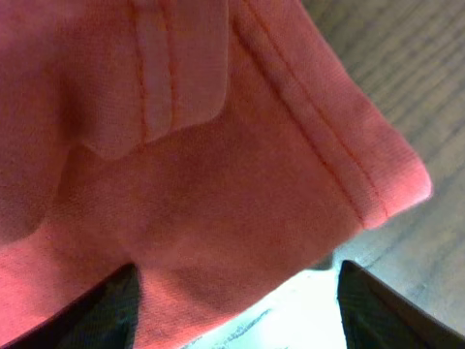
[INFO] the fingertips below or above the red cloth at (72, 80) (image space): Below
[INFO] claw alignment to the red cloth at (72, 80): Left: 4.1 centimeters; up: 5.9 centimeters
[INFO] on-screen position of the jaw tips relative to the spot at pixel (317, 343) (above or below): Above
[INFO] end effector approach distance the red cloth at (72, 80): 1.0 centimeters
